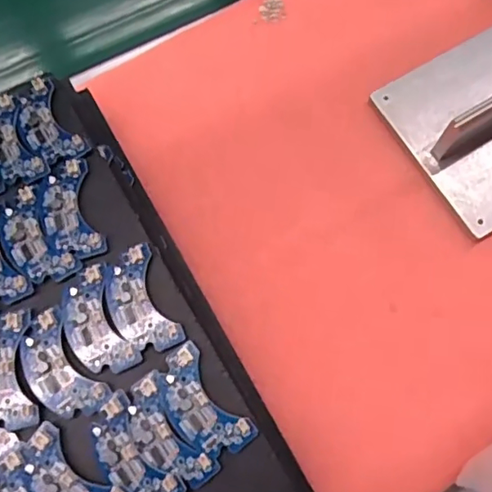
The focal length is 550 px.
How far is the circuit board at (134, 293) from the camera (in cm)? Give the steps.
Edges: (122, 254), (162, 352)
True size ≈ 6.3 cm
Size in the image = sqrt((162 - 122)^2 + (352 - 254)^2) = 106 px
Distance from the camera = focal length * true size / size in the image = 550 * 6.3 / 106 = 32.7 cm
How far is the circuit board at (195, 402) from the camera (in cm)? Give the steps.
Edges: (166, 356), (237, 452)
True size ≈ 6.8 cm
Size in the image = sqrt((237 - 166)^2 + (452 - 356)^2) = 119 px
Distance from the camera = focal length * true size / size in the image = 550 * 6.8 / 119 = 31.4 cm
